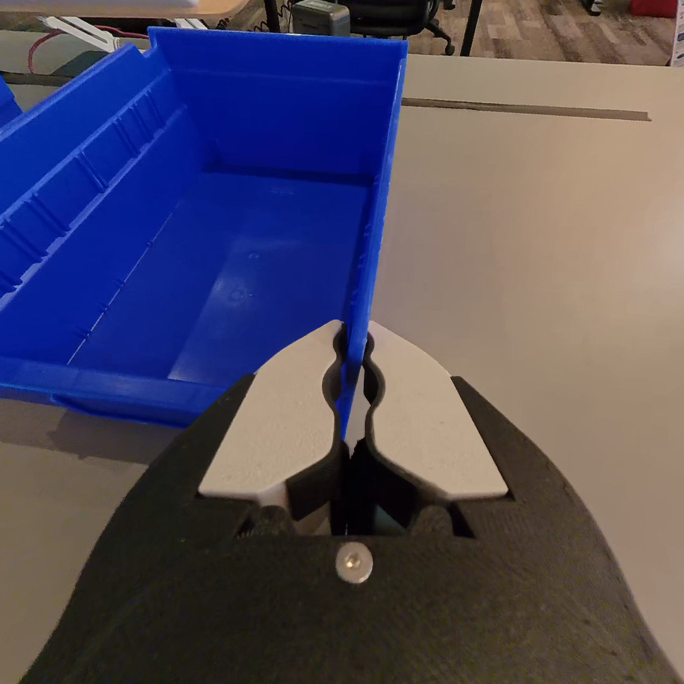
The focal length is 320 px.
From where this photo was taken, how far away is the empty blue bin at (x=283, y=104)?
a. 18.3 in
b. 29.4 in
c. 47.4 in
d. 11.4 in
d
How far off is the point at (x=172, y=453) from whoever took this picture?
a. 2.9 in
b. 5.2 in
a
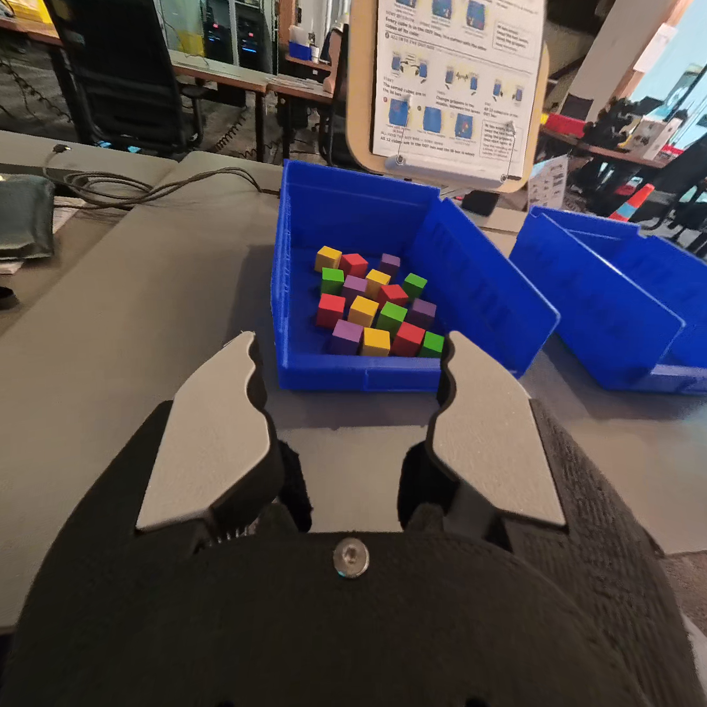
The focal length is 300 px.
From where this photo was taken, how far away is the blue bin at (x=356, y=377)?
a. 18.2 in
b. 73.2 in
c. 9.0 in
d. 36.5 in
c
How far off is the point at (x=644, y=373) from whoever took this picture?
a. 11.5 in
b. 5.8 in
a
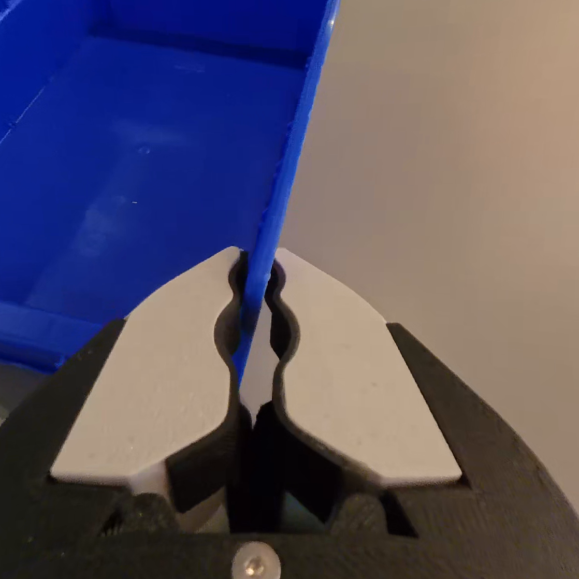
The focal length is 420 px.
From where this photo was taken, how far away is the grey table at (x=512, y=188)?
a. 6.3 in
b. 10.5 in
b
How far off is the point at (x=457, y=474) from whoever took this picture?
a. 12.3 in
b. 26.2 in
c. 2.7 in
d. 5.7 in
c
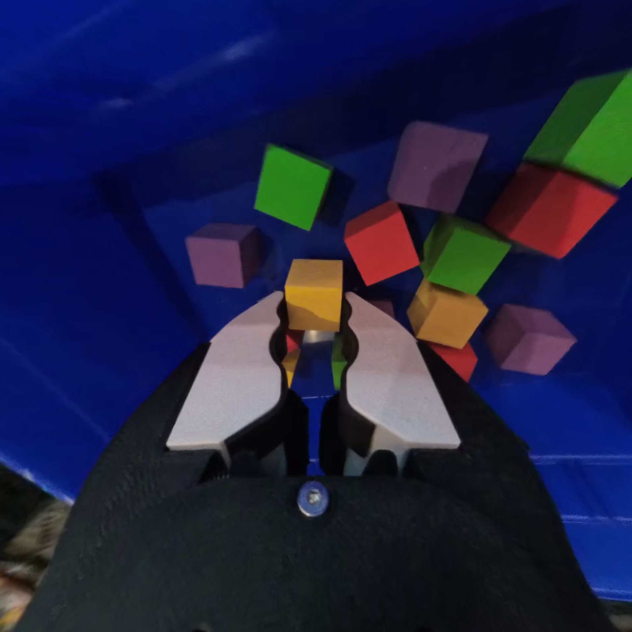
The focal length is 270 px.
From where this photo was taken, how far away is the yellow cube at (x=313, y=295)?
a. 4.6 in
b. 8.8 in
a
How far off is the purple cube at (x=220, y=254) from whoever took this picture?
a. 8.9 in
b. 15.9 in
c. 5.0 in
c
